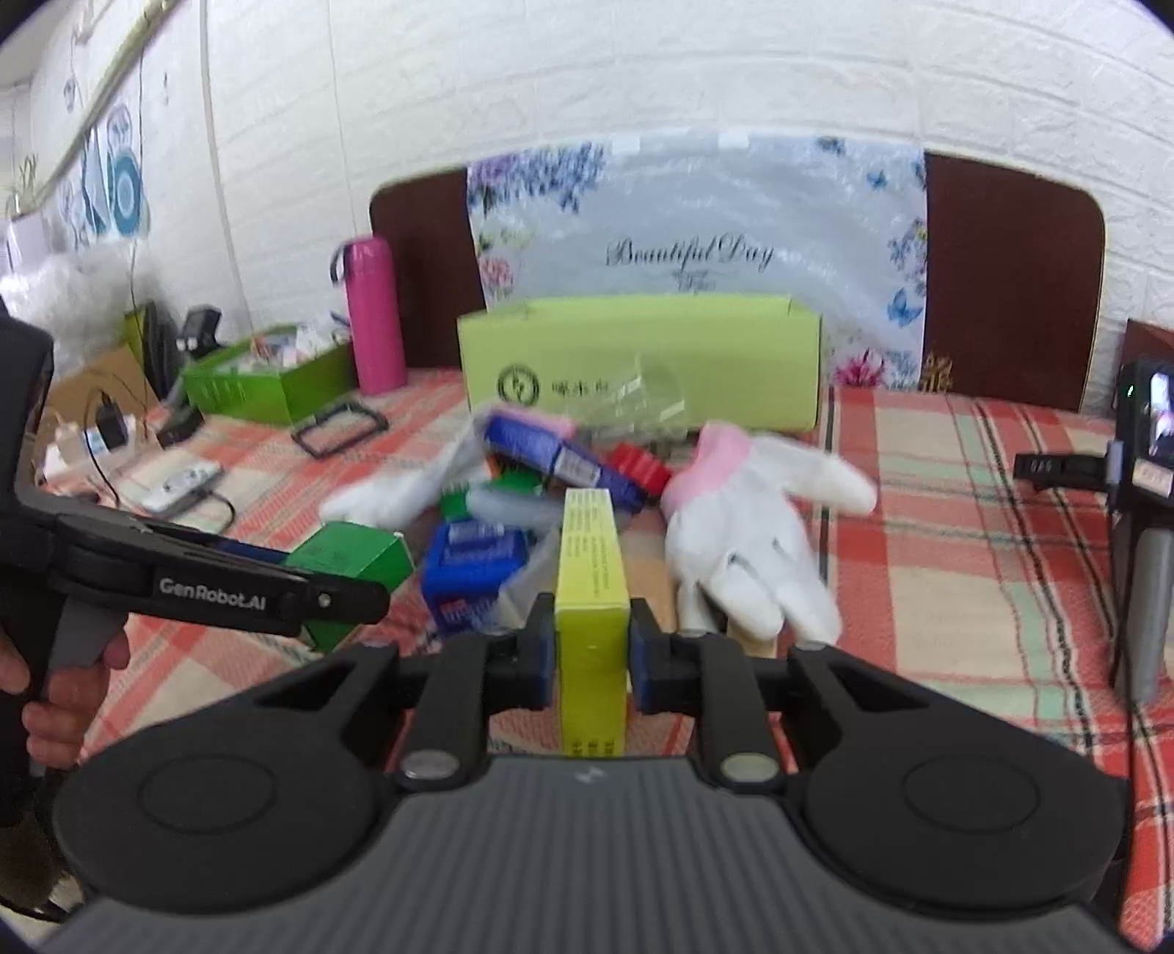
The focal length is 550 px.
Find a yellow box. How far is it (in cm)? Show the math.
Position in the image: (591, 624)
Edges: (555, 623), (628, 623)
Apparent span = 628 - 555 = 73 px
Physical span ≈ 1.5 cm
Distance = focal length * physical span / apparent span = 550 * 1.5 / 73 = 11.3 cm
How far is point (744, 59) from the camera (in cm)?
40.4
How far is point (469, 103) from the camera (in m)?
0.520
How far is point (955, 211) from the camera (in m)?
0.386
